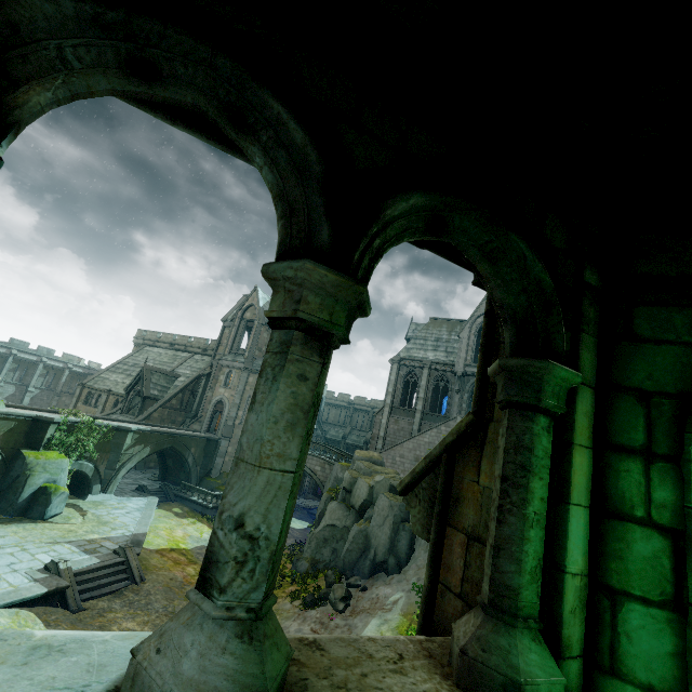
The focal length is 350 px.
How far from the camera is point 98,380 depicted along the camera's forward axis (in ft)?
139

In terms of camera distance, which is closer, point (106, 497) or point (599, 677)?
point (599, 677)

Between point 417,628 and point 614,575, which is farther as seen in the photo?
point 417,628

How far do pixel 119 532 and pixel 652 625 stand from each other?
79.5ft

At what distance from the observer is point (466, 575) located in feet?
6.64

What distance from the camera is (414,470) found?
2.64 meters

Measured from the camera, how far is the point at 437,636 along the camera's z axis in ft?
6.82

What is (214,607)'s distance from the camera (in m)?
1.10

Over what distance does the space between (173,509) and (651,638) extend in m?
32.6

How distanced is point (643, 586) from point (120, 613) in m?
18.6

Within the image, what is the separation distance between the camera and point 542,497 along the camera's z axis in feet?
5.68

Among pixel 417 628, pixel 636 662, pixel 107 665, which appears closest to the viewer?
pixel 107 665

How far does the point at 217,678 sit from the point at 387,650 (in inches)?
39.5

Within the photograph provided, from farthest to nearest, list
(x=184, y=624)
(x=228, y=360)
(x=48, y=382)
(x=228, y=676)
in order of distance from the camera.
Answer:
(x=48, y=382) > (x=228, y=360) > (x=184, y=624) > (x=228, y=676)

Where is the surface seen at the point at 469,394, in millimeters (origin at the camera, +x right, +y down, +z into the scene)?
(12546, 4876, 35062)

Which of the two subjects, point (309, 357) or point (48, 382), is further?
point (48, 382)

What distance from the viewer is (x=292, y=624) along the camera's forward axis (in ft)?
52.2

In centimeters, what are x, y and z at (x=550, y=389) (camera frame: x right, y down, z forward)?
(107, 23, 181)

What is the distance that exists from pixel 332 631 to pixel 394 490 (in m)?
7.42

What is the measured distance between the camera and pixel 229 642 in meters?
1.07

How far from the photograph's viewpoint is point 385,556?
60.0ft

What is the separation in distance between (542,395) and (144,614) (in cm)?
1878

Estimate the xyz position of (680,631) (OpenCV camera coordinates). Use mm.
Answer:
(1519, 1298, 1570)
